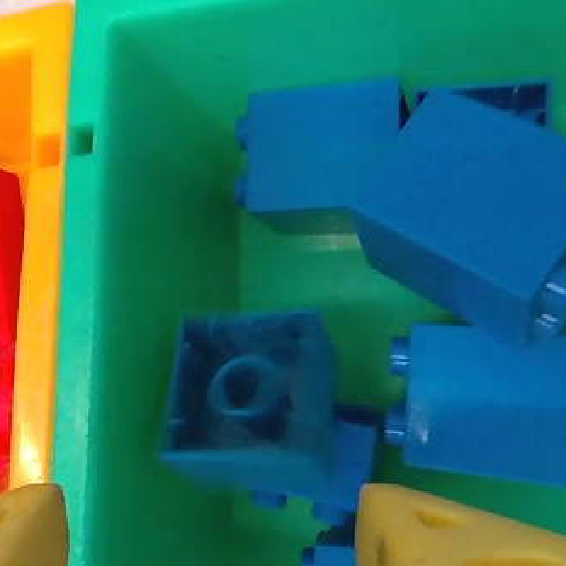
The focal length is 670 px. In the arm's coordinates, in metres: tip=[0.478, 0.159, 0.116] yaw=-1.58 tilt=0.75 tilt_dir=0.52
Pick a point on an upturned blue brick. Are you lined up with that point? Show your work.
Upturned blue brick: at (250, 403)
Where the gripper would land if lowered straight down: (310, 477)
Gap right in the image ≈ -0.010 m
Gap up in the image ≈ 0.015 m
Image right, in the arm's axes = (cos(yaw), sin(yaw)) = (cos(-1.58), sin(-1.58)) = (-0.009, -1.000)
Image up, in the arm's axes = (-sin(yaw), cos(yaw)) = (1.000, -0.009)
Move = gap right * image right + gap up * image up = -0.010 * (-0.009, -1.000) + 0.015 * (1.000, -0.009) = (0.015, 0.010) m
New position = tip + move = (0.478, 0.159) + (0.015, 0.010) = (0.493, 0.169) m
Length of the move = sqrt(0.015^2 + 0.010^2) = 0.018 m
Lined up (within 0.02 m)? 0.018 < 0.02, so yes
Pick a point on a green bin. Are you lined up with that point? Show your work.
Green bin: at (157, 174)
Where the gripper would land if lowered straight down: (310, 477)
Gap right in the image ≈ -0.031 m
Gap up in the image ≈ 0.067 m
Image right, in the arm's axes = (cos(yaw), sin(yaw)) = (cos(-1.58), sin(-1.58)) = (-0.009, -1.000)
Image up, in the arm's axes = (-sin(yaw), cos(yaw)) = (1.000, -0.009)
Move = gap right * image right + gap up * image up = -0.031 * (-0.009, -1.000) + 0.067 * (1.000, -0.009) = (0.067, 0.030) m
New position = tip + move = (0.478, 0.159) + (0.067, 0.030) = (0.545, 0.189) m
Length of the move = sqrt(0.067^2 + 0.030^2) = 0.073 m
Lined up (within 0.02 m)? 0.073 >= 0.02, so no
